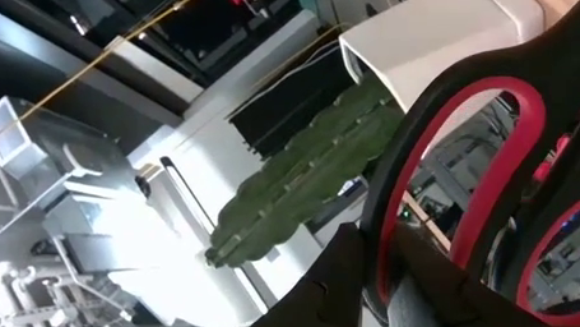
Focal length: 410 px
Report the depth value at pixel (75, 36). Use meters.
3.852 meters.

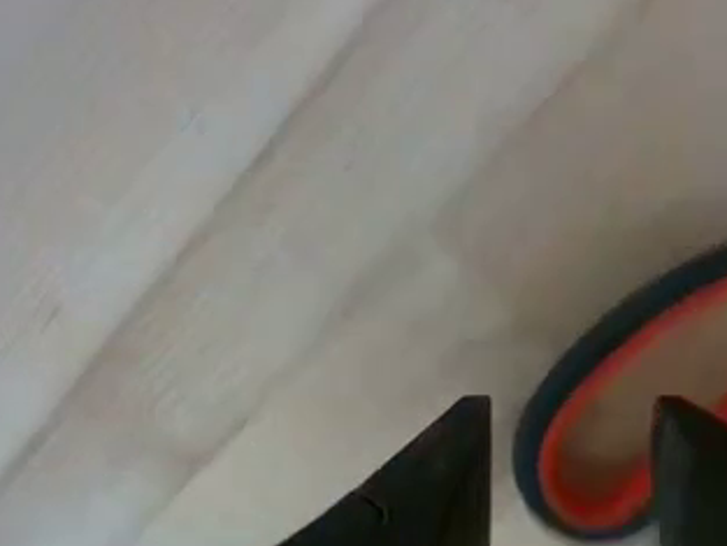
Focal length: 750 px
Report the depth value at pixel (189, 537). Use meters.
0.160 meters.

